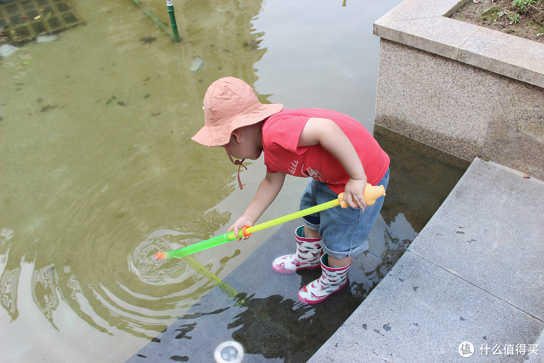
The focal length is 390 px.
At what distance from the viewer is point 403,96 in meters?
2.99

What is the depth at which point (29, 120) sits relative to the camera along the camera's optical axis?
12.2 feet

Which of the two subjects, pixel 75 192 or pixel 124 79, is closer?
pixel 75 192

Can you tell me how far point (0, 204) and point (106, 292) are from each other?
1344mm

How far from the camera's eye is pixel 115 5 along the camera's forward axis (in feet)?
17.6

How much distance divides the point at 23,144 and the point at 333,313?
3099 millimetres

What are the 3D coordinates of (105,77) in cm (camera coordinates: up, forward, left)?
(112, 420, 181)

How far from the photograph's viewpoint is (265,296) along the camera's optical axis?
2291mm

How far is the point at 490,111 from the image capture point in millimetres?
2600

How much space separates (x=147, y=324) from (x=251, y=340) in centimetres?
62

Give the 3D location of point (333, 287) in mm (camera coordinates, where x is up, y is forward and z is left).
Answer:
(-605, 2203, -352)

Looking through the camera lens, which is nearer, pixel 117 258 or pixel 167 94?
pixel 117 258

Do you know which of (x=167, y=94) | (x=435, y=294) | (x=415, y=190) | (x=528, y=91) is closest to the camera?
(x=435, y=294)

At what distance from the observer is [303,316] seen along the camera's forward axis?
2180 millimetres

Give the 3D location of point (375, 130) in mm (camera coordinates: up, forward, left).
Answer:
(439, 3352, -898)

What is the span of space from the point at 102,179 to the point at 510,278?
9.54ft

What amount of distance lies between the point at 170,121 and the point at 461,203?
256 centimetres

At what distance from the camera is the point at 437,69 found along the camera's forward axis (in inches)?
106

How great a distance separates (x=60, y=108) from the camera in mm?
3834

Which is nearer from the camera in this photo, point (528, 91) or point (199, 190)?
point (528, 91)

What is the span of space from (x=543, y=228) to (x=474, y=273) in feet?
1.89

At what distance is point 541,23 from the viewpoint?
110 inches

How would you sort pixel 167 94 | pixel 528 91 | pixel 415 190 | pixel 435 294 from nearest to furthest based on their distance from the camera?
pixel 435 294
pixel 528 91
pixel 415 190
pixel 167 94
